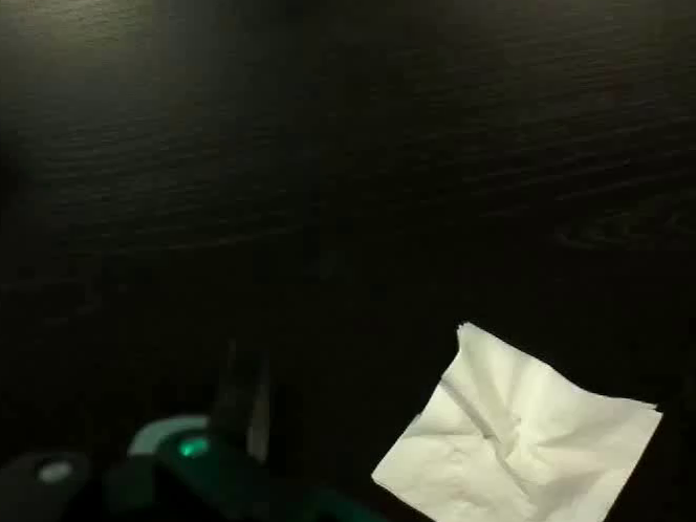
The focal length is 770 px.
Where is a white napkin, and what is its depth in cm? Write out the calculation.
Location: (513, 458)
Edge pixels: (430, 398), (612, 504)
Size in the image = sqrt((612 - 430)^2 + (504 - 398)^2) = 211 px
Actual size: about 15.5 cm
Depth = focal length * actual size / size in the image = 770 * 15.5 / 211 = 56.6 cm
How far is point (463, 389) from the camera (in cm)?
56.3
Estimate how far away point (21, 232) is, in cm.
59.6
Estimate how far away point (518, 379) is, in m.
0.564
